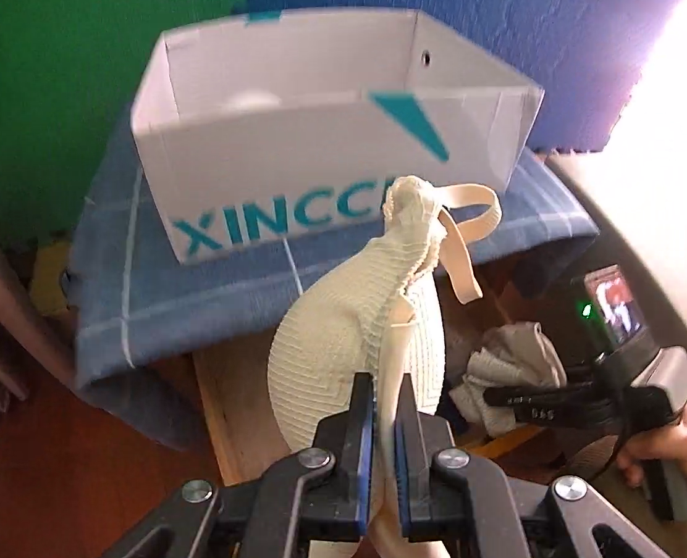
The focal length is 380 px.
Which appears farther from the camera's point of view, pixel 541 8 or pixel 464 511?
pixel 541 8

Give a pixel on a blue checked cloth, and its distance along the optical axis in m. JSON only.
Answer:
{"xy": [215, 287], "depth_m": 0.243}

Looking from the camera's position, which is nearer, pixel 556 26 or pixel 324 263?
pixel 324 263

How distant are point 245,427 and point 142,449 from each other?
355 millimetres

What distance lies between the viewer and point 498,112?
0.238m

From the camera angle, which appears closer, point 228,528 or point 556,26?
point 228,528

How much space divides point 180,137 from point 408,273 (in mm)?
142

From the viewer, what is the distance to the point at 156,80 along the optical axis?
254mm

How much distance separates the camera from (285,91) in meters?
0.392

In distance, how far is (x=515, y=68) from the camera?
25.11 inches

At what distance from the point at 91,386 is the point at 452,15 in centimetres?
71.6

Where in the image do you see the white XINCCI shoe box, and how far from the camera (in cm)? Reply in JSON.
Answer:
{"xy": [277, 145], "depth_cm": 20.7}

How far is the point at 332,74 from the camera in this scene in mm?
395

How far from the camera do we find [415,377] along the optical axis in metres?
0.127

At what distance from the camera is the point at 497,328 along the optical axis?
34.2cm

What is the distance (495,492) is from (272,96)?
0.427m

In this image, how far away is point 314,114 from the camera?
0.196 m

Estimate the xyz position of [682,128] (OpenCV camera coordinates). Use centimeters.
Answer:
(90.1, -41.5, 65.6)

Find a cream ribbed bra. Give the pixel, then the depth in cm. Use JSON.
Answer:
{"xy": [345, 343], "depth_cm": 12.5}

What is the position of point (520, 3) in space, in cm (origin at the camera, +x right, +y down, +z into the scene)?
(31.2, -51.5, 50.8)
